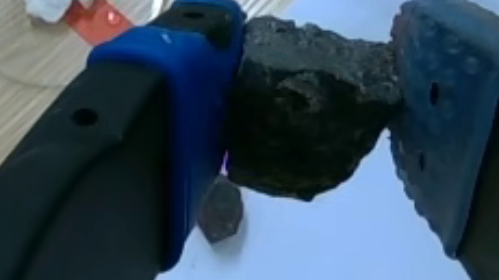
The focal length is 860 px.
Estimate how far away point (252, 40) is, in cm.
12.6
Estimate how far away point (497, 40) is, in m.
0.107
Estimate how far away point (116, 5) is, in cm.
38.3
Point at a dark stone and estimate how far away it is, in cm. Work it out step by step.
Pixel: (317, 92)
Endpoints: (234, 97), (382, 130)
Size in pixels = √((382 − 234)² + (130 − 97)²) = 152 px
Actual size ≈ 2.2 cm
Depth = focal length × actual size ÷ size in pixels = 860 × 2.2 ÷ 152 = 12.4 cm
